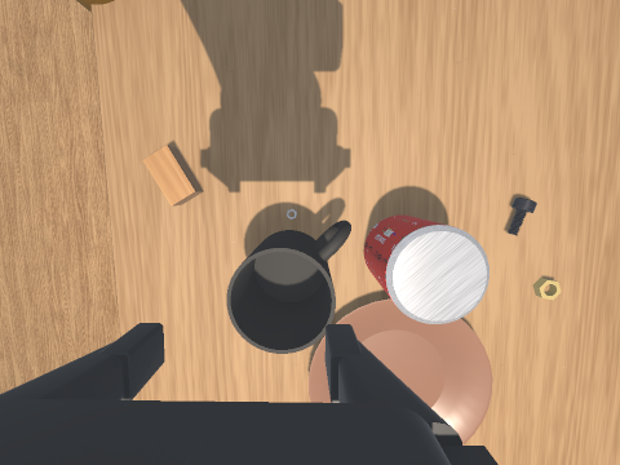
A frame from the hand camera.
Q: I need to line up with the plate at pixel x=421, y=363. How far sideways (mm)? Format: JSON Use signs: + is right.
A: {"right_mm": 149}
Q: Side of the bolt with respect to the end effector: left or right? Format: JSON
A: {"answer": "right"}
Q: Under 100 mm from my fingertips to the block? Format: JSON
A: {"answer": false}
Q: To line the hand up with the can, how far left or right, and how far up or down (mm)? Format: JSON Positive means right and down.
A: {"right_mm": 111, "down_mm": -5}
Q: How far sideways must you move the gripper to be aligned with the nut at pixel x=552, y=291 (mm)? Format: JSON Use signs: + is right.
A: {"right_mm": 276}
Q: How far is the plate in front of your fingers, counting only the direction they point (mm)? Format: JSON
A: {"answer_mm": 227}
